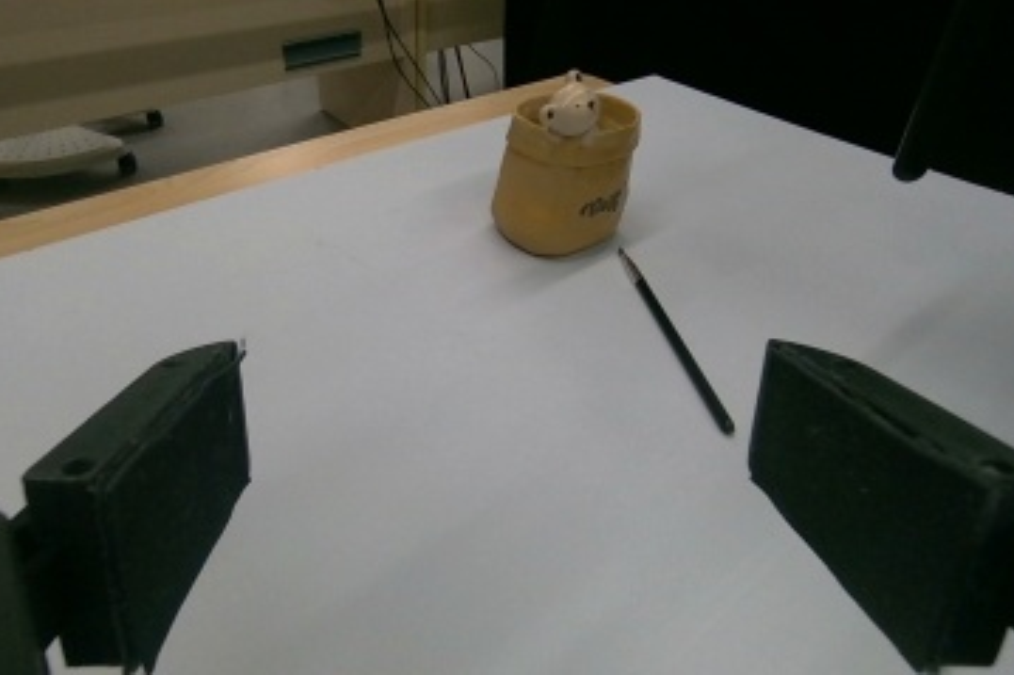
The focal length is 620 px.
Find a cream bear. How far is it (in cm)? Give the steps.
Position in the image: (569, 114)
Opposite edges: (553, 93), (595, 127)
Size in the image = sqrt((595 - 553)^2 + (127 - 93)^2) = 54 px
True size ≈ 2.8 cm
Depth = focal length * true size / size in the image = 620 * 2.8 / 54 = 32.1 cm
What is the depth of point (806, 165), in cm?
48.7
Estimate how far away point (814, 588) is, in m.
0.218
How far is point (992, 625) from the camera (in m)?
0.064
